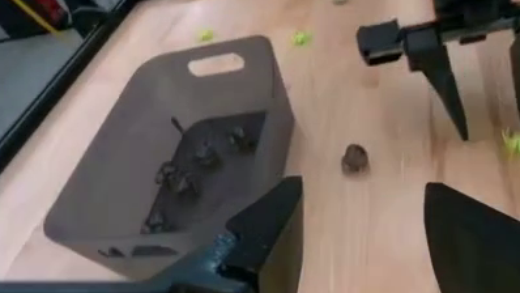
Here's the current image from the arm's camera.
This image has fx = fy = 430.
Prompt: Please say distance from gripper finger tip until the dark grey plastic tray at (135, 162). Give it in millimetres. No need to be exact. Write numbers in words.
Response: Three hundred ten millimetres

